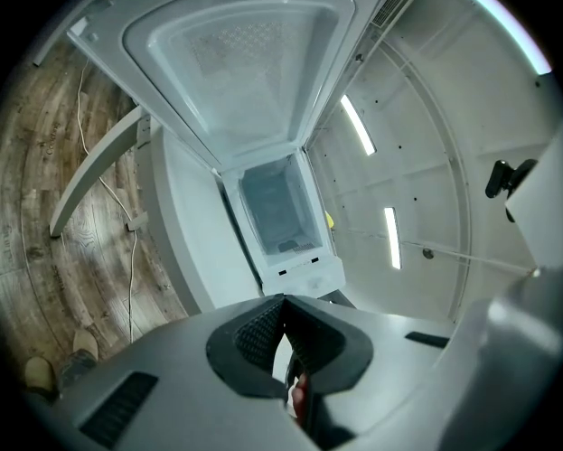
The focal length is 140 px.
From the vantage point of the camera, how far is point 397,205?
218.3 centimetres

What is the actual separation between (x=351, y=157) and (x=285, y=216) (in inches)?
129.86

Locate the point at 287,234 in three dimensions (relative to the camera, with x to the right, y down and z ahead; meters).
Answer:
(0.029, 0.042, 0.633)

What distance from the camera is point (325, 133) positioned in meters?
3.37

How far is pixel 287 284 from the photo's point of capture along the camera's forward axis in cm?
36.1

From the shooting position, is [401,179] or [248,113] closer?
[248,113]

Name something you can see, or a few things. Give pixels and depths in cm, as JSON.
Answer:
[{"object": "open microwave", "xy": [279, 216], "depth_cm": 62.1}]

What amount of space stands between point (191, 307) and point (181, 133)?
0.811 ft

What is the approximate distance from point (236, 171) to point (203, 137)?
14.9cm

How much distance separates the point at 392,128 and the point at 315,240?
2852mm

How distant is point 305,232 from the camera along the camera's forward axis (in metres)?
0.57

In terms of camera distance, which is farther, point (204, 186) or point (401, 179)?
point (401, 179)

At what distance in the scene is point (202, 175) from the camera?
0.863 feet

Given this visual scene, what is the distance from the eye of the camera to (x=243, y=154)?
0.28 metres

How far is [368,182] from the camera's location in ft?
8.96

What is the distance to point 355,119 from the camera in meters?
1.79

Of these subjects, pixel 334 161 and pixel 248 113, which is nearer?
pixel 248 113

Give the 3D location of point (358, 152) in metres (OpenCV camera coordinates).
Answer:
(1.753, -1.686, 2.655)
